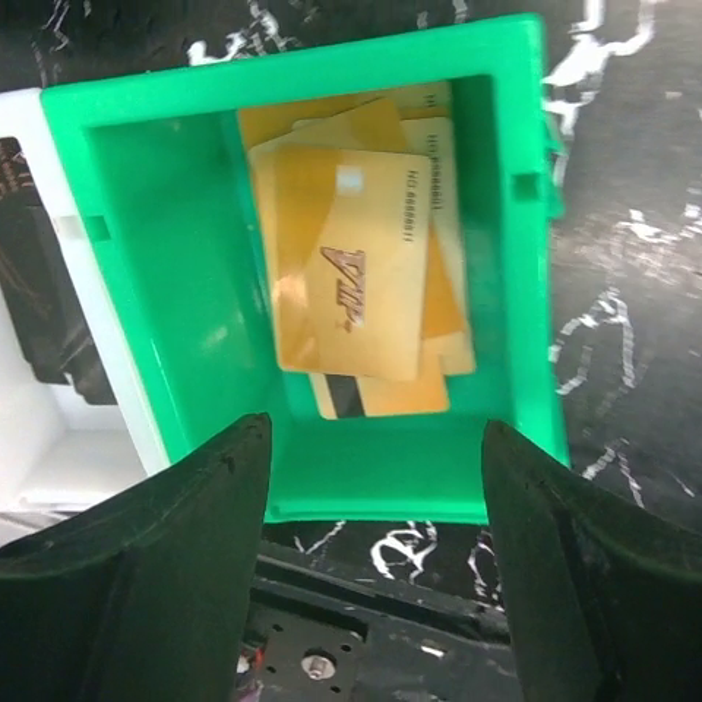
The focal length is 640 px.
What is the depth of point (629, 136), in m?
0.204
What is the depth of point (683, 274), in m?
0.222
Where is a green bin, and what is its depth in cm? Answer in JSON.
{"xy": [149, 108], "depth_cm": 14.8}
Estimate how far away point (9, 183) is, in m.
0.240
